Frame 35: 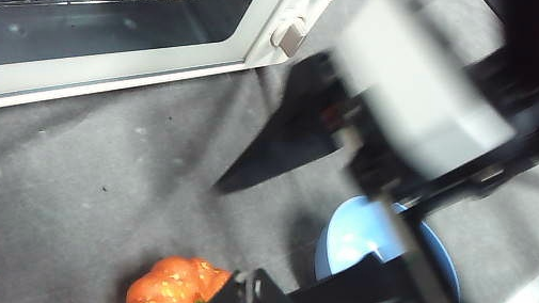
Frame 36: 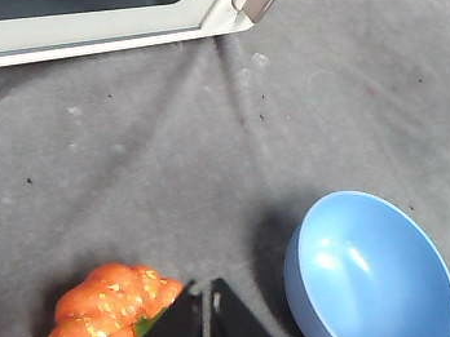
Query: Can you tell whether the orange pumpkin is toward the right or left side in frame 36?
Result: left
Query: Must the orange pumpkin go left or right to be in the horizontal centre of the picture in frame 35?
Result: right
